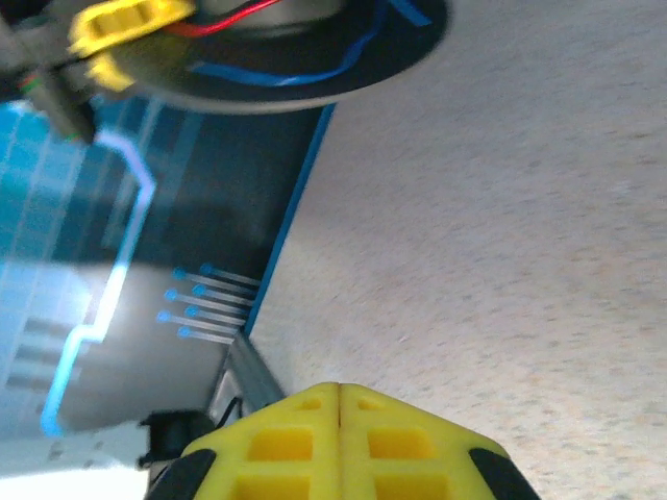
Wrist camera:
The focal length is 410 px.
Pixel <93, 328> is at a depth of 60.4 cm.
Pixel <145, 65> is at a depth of 19.7 cm.
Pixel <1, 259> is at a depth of 53.6 cm.
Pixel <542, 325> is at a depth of 24.4 cm.
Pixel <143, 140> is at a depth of 57.7 cm.
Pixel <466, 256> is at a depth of 31.2 cm.
